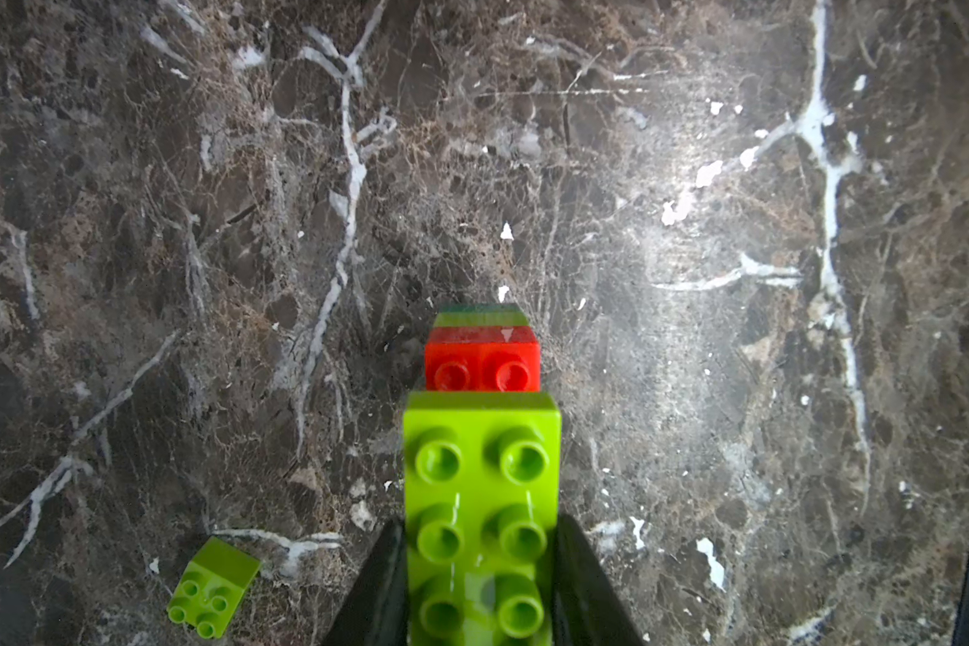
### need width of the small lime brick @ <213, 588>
32 millimetres

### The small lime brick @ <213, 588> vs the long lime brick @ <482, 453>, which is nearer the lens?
the long lime brick

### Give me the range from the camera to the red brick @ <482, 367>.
111 millimetres

